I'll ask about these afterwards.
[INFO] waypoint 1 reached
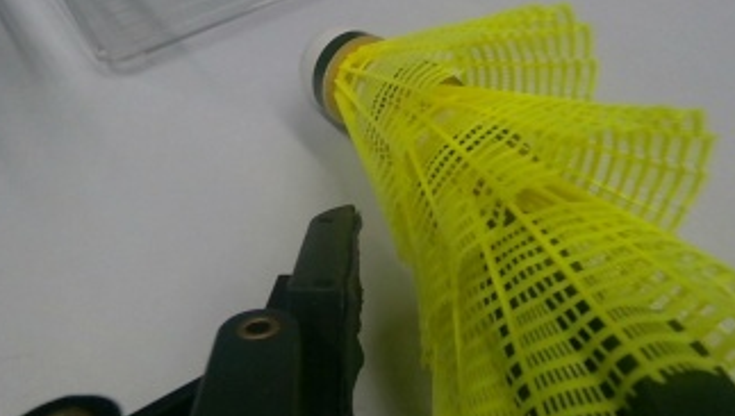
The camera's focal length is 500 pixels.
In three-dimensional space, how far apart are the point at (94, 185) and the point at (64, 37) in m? I get 0.077 m.
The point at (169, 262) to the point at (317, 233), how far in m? Around 0.059 m.
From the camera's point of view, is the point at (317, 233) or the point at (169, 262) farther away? Looks like the point at (169, 262).
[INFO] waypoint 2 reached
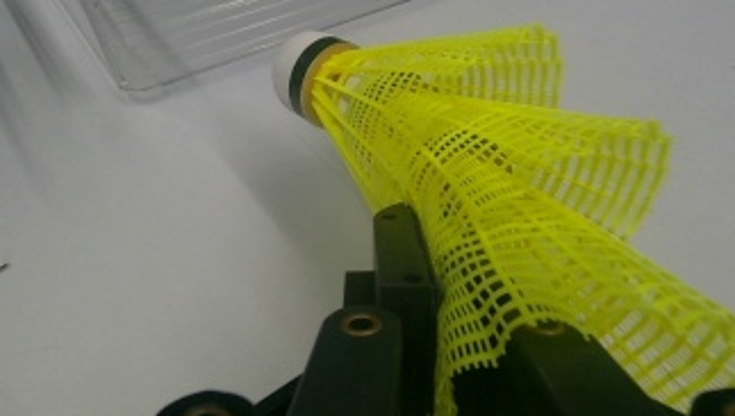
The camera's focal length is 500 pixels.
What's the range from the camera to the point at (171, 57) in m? Looks like 0.209 m.
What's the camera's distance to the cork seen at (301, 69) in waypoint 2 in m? Roughly 0.130 m.
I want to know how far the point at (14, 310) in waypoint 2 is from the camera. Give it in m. Close to 0.136 m.
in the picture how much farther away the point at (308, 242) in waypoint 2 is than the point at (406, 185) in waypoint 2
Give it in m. The point at (308, 242) in waypoint 2 is farther by 0.058 m.
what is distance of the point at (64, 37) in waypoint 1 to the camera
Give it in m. 0.183 m.
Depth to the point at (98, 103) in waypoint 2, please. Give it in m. The camera is 0.190 m from the point at (98, 103) in waypoint 2.
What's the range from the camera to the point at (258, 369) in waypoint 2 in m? The point at (258, 369) in waypoint 2 sits about 0.130 m away.
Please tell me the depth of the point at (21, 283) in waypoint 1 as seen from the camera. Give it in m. Approximately 0.124 m.
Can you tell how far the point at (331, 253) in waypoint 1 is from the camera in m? Looks like 0.080 m.
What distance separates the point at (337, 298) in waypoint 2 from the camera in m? 0.143 m or so.
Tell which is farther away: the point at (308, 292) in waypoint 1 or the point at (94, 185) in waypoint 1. The farther one is the point at (94, 185) in waypoint 1.
